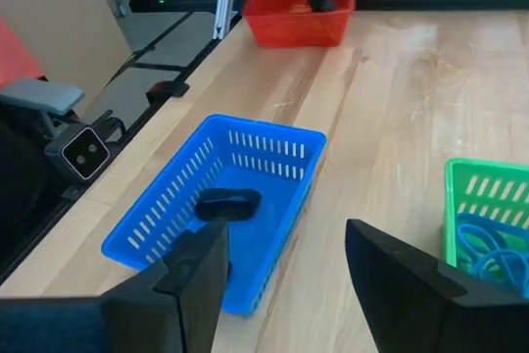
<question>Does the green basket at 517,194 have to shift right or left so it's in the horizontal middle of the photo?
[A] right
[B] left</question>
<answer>[B] left</answer>
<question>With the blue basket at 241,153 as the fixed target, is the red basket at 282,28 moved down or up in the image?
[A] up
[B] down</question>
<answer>[B] down</answer>
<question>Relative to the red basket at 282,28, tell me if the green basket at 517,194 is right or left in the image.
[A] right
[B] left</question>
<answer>[A] right</answer>
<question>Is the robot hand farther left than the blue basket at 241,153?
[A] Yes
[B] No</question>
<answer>[B] No</answer>
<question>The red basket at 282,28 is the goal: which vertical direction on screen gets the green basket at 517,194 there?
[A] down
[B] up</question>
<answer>[B] up</answer>
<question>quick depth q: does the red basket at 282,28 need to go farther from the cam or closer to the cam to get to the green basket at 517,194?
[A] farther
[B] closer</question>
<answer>[B] closer</answer>
